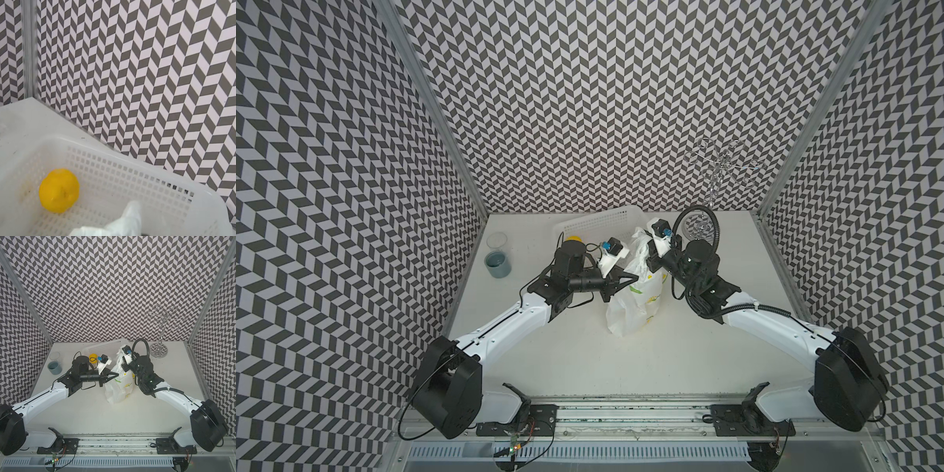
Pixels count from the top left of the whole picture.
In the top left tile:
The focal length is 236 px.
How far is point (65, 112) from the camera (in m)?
0.70
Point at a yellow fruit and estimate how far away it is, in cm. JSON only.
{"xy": [59, 190], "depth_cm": 42.5}
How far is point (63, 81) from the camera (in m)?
0.67
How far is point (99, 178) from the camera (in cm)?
45.7
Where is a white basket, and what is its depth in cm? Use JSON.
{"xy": [179, 195], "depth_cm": 42.3}
